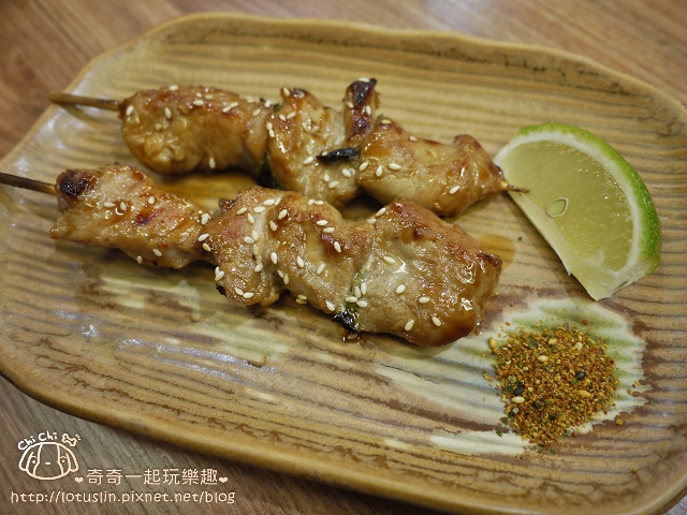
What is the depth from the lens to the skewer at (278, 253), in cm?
18.2
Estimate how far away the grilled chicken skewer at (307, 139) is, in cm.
20.4
